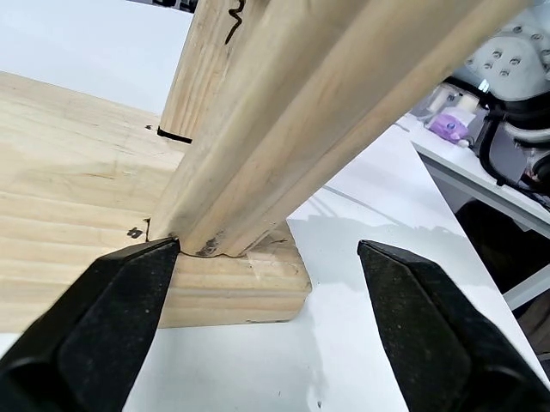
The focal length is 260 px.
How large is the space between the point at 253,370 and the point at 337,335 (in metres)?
0.053

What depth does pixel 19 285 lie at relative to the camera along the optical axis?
0.275ft

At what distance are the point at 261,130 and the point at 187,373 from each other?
9.3cm

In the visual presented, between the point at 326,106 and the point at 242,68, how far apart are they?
2.4cm

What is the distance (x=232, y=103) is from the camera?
0.232 feet

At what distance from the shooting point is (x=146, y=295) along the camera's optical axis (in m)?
0.075

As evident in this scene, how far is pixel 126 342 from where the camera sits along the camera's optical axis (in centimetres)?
6.6

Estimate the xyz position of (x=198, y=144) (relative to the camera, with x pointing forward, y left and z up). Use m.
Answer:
(0.085, 0.025, 0.026)

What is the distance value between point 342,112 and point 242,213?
47 mm

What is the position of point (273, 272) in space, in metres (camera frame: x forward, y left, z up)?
(0.120, 0.001, -0.022)

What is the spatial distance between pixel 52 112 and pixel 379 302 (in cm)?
19.0

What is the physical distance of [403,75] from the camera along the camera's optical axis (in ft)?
0.199

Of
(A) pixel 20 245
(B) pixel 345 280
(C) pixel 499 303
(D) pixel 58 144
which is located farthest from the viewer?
(C) pixel 499 303

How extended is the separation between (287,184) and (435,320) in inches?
2.11

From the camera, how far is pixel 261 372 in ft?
0.368

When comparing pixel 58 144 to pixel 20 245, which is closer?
pixel 20 245

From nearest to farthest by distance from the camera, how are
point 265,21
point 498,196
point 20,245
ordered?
point 265,21 < point 20,245 < point 498,196

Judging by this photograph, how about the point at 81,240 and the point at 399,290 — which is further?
the point at 81,240

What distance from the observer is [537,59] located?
17.4cm

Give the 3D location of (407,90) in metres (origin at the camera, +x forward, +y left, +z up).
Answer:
(0.064, -0.032, 0.033)

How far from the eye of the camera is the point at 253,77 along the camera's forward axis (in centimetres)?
6.4

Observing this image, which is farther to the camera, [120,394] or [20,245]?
[20,245]

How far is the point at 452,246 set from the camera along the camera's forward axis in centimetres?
28.9
